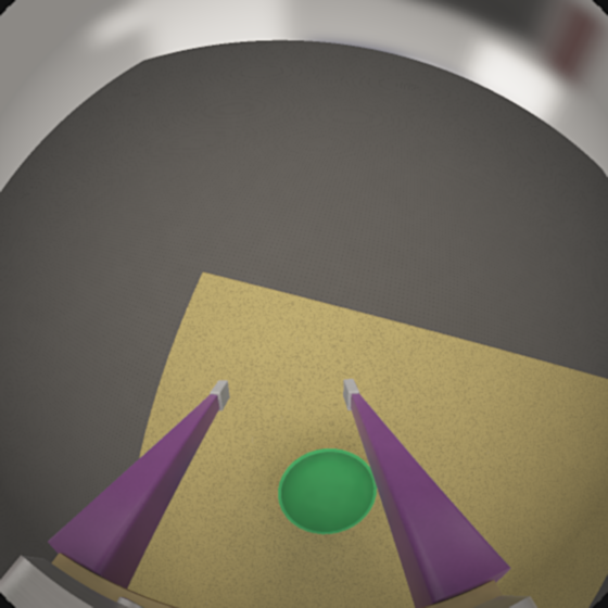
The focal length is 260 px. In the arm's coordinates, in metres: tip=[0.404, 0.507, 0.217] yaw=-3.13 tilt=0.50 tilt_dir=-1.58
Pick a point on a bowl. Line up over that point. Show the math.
Bowl: at (327, 491)
Going straight down, the gripper lands at: (292, 394)
Gap right in the image ≈ 0.032 m
Gap up in the image ≈ -0.100 m
Image right, in the arm's axes = (cos(yaw), sin(yaw)) = (cos(-3.13), sin(-3.13)) = (-1.000, -0.012)
Image up, in the arm's axes = (-sin(yaw), cos(yaw)) = (0.012, -1.000)
Move = gap right × image right + gap up × image up = 0.032 × (-1.000, -0.012) + (-0.100) × (0.012, -1.000) = (-0.033, 0.100) m
Target = tip + move = (0.404, 0.507) + (-0.033, 0.100) = (0.371, 0.607) m
Length of the move = √((-0.033)² + 0.100²) = 0.105 m
Lined up before moving (within 0.02 m)? 0.105 ≥ 0.02, so no
